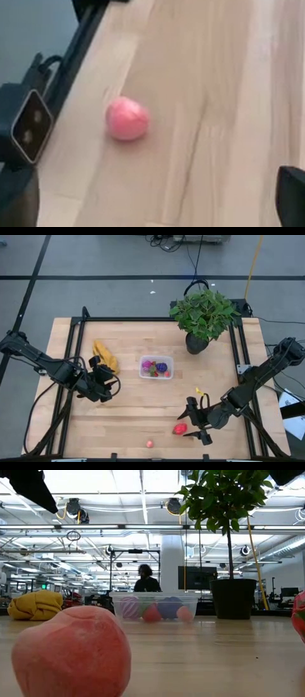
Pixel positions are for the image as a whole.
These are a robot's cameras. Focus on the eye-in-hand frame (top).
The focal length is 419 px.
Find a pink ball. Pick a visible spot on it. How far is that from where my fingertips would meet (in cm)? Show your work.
Where the fingertips would meet: pixel (155, 185), depth ≈ 10.9 cm
Pink ball: pixel (125, 118), depth ≈ 30.1 cm
Forward = object depth − fingertip depth = 30.1 − 10.9 = 19.2 cm
Right of the fingertips ≈ -0.3 cm
Down from the fingertips ≈ -1.5 cm
Distance = √(forward² + right² + down²) = √(19.2² + (-0.3)² + (-1.5)²) = 19.3 cm
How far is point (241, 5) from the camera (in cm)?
39.0
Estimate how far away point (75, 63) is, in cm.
37.5
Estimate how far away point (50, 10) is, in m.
1.728
